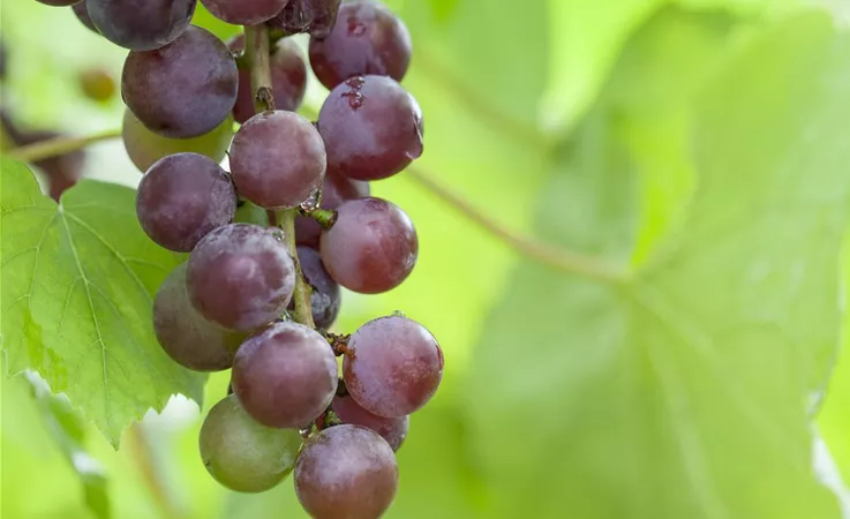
Question: 1.3 inches wide hole, the grape near x=181, y=84 pass or not
(yes/no)
Answer: yes

